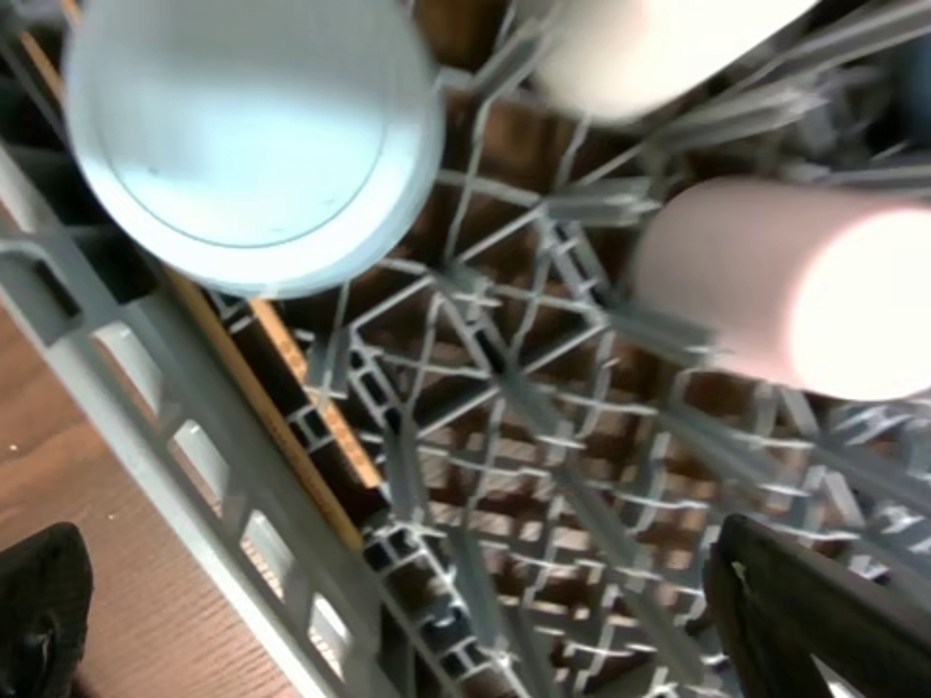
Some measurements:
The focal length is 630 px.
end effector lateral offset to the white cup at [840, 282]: 122 mm to the right
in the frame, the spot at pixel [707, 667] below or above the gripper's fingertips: below
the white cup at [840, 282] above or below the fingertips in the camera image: above
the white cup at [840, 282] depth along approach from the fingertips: 90 mm
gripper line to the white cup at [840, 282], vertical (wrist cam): 17 mm up
